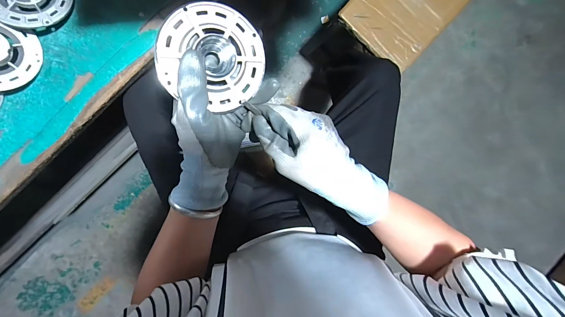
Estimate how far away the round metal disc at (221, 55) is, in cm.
27.9
